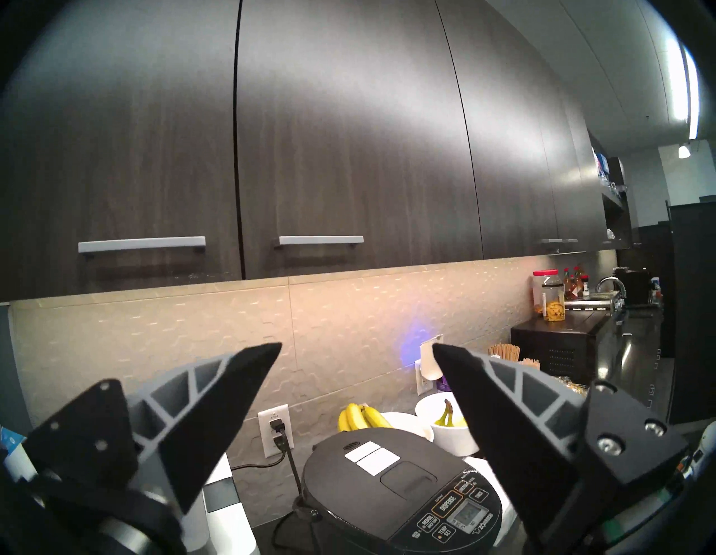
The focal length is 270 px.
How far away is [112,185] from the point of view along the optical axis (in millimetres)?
216

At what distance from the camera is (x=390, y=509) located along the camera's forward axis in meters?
0.277

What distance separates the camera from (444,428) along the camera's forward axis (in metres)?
0.654

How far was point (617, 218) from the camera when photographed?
7.239 feet

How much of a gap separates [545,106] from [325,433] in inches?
51.90

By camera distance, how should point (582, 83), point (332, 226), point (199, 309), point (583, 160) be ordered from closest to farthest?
point (332, 226)
point (199, 309)
point (583, 160)
point (582, 83)

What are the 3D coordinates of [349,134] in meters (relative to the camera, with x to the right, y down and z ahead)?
(-0.009, -0.198, 0.370)

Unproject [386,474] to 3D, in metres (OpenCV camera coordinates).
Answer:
(0.041, 0.264, 0.334)

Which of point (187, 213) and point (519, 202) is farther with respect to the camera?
point (519, 202)

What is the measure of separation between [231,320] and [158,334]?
151 mm

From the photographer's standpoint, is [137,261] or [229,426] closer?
[229,426]

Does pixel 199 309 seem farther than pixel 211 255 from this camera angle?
Yes

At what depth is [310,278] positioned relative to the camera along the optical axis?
704 millimetres

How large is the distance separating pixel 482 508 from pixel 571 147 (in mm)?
1346

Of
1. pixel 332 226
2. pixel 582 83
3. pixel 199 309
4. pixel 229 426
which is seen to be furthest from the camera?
pixel 582 83

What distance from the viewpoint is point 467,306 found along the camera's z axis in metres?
1.071

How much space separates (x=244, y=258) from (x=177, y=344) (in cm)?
38.7

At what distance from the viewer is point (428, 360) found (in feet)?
2.765

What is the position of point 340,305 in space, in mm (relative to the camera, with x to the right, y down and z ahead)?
(-42, 82, 749)

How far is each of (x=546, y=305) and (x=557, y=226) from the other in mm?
594

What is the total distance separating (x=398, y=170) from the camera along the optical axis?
418 mm

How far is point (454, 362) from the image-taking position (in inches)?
4.02

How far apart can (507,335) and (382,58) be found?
1.248 meters
